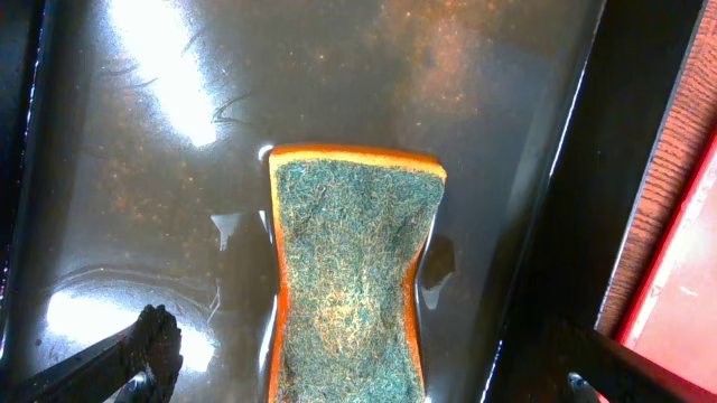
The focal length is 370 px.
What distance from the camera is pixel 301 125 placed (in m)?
0.12

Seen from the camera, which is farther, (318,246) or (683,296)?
(683,296)

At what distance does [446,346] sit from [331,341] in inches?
2.01

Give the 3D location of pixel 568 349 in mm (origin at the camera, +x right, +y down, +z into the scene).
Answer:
(46, 33, 81)

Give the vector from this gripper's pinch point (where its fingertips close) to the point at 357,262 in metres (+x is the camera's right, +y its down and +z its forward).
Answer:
(0.000, -0.015, 0.018)

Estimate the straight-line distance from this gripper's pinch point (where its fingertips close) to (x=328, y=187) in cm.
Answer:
4.0

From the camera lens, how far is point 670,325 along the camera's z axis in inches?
5.90

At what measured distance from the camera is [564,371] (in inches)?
3.28

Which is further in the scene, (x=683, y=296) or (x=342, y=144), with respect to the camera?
(x=683, y=296)

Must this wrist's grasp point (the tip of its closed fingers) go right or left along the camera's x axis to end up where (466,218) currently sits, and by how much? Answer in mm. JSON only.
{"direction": "right", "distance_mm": 39}

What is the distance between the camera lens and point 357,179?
10.6 centimetres

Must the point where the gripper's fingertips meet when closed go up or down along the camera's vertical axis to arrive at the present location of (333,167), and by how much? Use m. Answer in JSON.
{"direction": "up", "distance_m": 0.044}

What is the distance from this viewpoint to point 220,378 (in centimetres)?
13.2

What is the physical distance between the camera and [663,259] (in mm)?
145

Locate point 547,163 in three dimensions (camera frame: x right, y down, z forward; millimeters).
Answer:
(69, -14, 135)

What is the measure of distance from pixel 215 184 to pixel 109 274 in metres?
0.05

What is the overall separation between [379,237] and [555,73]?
3.49 inches

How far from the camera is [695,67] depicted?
0.450 feet

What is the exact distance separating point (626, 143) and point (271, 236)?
0.12m

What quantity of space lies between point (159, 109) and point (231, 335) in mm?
82

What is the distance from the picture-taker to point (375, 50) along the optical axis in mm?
124

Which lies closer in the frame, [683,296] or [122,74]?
[122,74]

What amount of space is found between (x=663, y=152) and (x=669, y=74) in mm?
57

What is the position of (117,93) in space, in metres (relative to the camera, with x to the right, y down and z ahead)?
(-0.079, -0.035, 0.117)

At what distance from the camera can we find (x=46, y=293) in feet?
0.40
